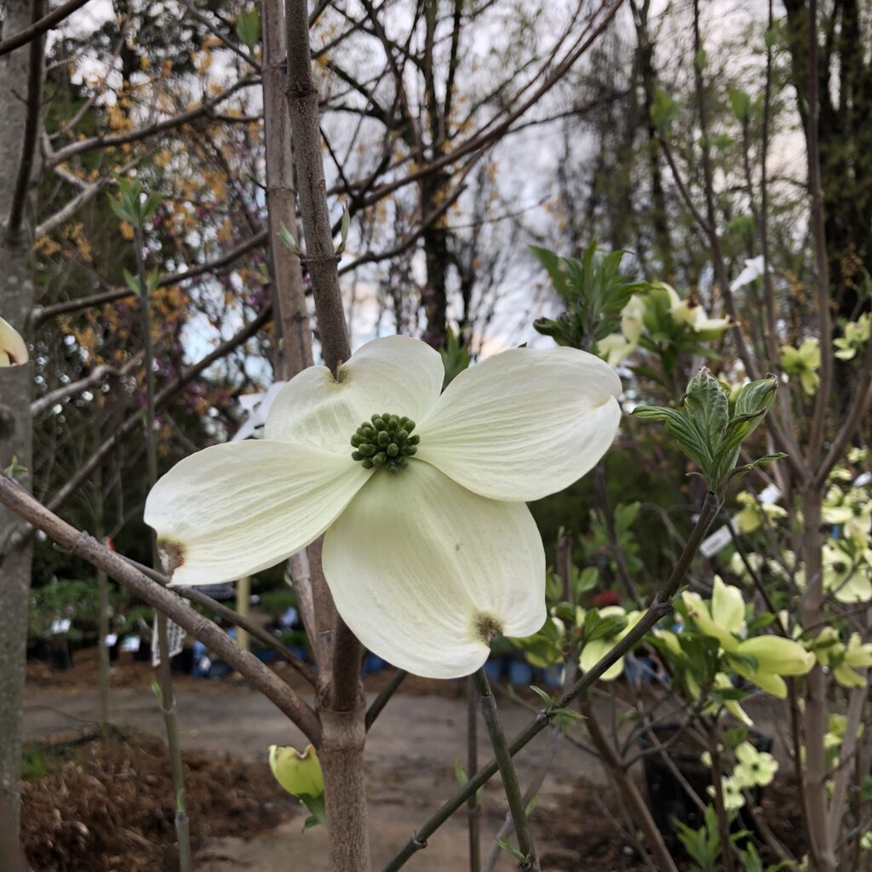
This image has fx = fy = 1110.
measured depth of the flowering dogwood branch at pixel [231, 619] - 0.265 m
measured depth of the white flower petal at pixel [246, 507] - 0.225 m
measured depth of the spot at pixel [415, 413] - 0.233 m
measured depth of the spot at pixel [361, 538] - 0.224 m
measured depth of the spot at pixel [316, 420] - 0.235 m
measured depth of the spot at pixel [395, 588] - 0.222 m
